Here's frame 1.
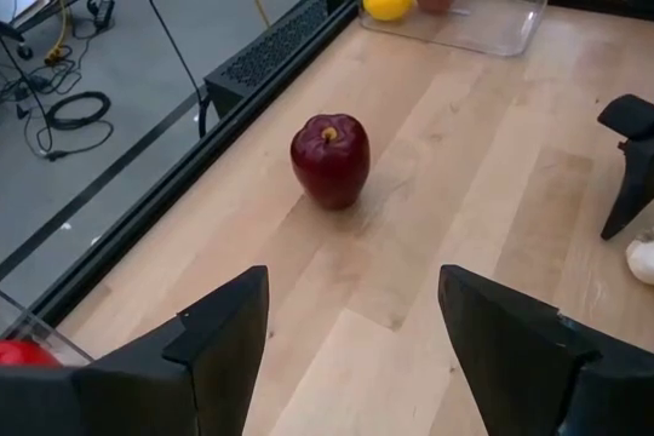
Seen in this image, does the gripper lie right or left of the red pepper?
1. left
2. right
2

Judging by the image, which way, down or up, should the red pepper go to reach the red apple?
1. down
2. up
2

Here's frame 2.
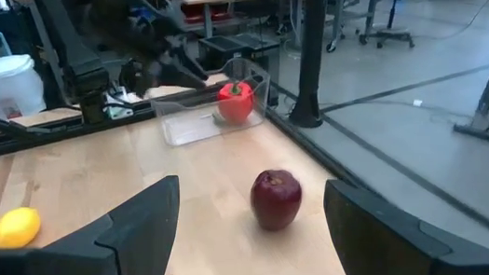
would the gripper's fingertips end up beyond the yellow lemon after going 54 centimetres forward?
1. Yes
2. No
1

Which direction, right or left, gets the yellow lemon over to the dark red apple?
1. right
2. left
1

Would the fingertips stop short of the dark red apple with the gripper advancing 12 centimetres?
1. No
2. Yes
2

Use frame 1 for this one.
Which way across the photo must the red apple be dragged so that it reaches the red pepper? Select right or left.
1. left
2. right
1

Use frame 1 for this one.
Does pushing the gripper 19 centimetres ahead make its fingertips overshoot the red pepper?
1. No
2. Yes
2

